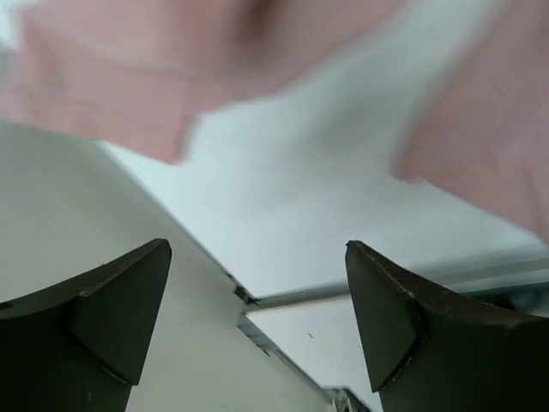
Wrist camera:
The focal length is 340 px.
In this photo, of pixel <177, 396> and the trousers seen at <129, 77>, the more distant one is pixel <177, 396>.
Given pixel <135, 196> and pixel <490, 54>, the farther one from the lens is pixel <135, 196>.
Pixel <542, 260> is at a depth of 0.289 metres.
